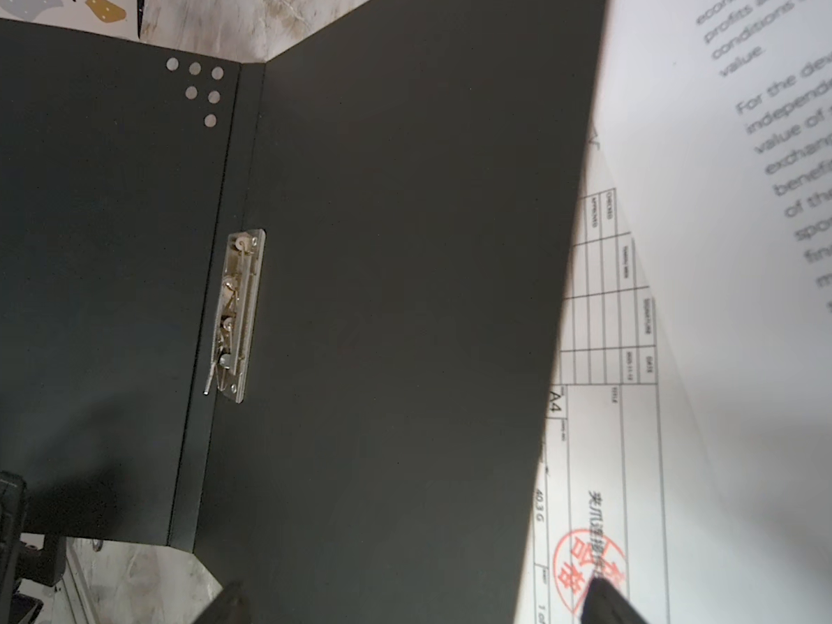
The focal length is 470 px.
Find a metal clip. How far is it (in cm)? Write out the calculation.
Pixel: (238, 295)
Edge pixels: (224, 394), (247, 231)
Apparent size = √((247 - 224)² + (394 - 231)²) = 165 px
True size ≈ 9.8 cm
Depth = focal length × true size / apparent size = 470 × 9.8 / 165 = 27.9 cm
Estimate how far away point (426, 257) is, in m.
0.19
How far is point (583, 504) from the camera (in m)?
0.13
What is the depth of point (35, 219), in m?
0.28
